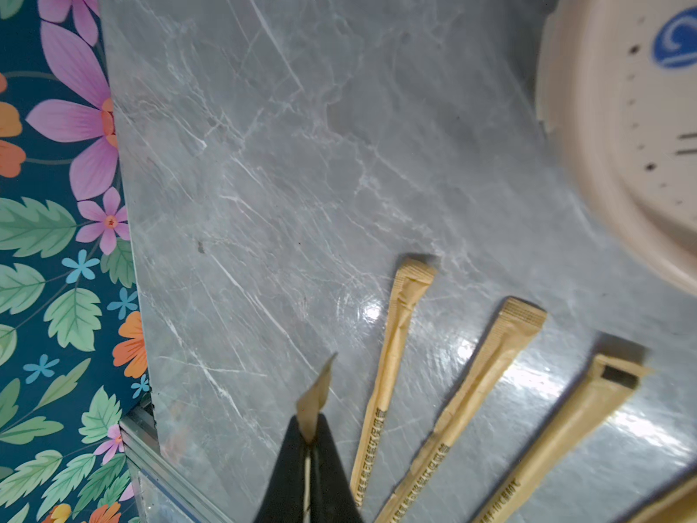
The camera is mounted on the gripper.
what is distance of the wall at (21, 271) to the camera
(Unit: m)
The depth is 0.217 m.
How far into the scene is the spot at (83, 159), counting from the camera? (Unit: m)
I'd estimate 0.235 m.
Depth of the spot at (232, 375) from the viewer? (Unit: m)
The camera is 0.222 m from the spot at (232, 375).
How far away from the viewer does the spot at (325, 503) sit? (Unit: m)
It's 0.061 m away.
